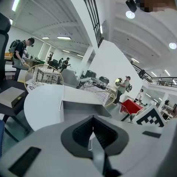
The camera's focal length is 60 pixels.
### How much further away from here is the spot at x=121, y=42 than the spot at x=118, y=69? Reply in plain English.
Along the optical axis, the spot at x=121, y=42 lies beyond the spot at x=118, y=69 by 1.15 m.

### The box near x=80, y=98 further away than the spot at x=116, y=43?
No.

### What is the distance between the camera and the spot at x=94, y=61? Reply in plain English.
The distance from the camera to the spot at x=94, y=61 is 3.65 m.

